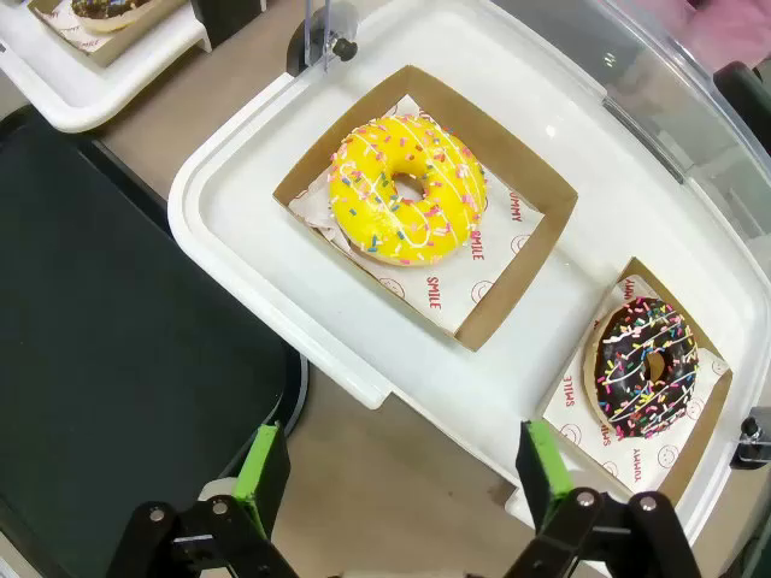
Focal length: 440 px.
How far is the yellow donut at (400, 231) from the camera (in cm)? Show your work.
True size ≈ 8.3 cm
Opposite edges: (355, 129), (455, 249)
Apparent size = √((455 − 355)² + (249 − 129)²) = 156 px
Distance = focal length × true size ÷ apparent size = 440 × 8.3 ÷ 156 = 23.4 cm
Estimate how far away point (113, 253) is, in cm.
25.2
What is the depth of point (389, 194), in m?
0.218
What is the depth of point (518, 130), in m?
0.256
